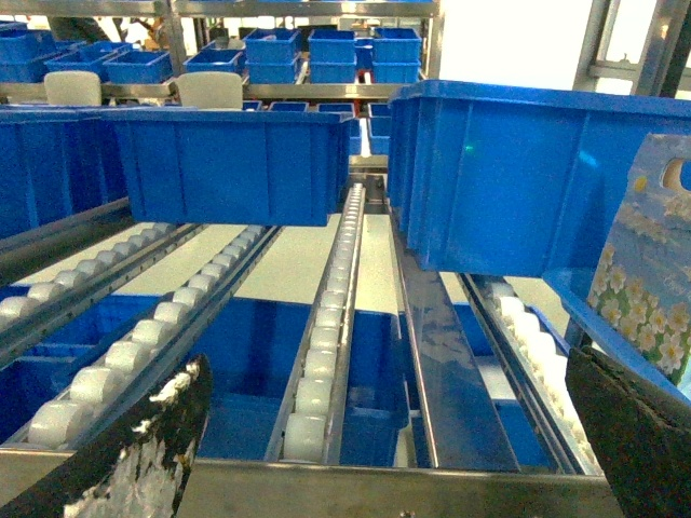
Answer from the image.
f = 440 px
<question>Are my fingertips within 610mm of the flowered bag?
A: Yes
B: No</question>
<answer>A</answer>
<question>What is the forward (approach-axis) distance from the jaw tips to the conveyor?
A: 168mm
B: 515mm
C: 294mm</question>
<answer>A</answer>
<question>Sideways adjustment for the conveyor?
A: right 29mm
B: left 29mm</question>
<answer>B</answer>
